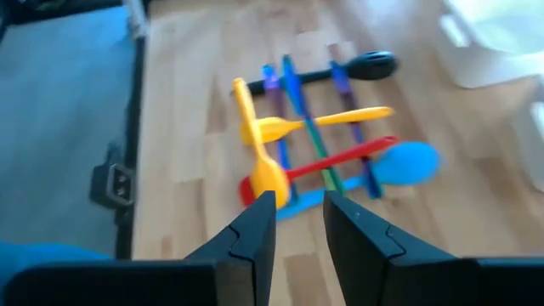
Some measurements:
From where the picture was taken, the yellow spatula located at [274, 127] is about 37 cm away.
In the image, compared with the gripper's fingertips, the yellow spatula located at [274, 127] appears higher.
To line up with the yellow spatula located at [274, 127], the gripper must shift left.
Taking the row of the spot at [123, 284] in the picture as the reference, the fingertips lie above it.
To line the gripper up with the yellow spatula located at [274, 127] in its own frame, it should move 1 cm to the left and 4 cm down.
